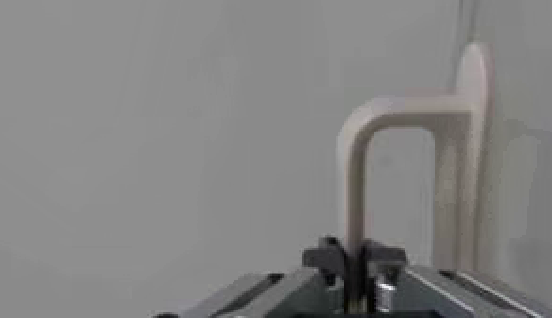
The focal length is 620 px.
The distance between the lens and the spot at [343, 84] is 0.495 metres.
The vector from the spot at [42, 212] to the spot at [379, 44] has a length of 0.317 metres.
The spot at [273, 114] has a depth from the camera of 0.506 metres.
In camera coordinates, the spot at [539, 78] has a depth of 0.481 metres.
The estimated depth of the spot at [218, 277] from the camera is 0.540 metres.
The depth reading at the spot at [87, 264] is 0.552 metres.
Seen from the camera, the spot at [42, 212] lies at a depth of 0.548 metres.
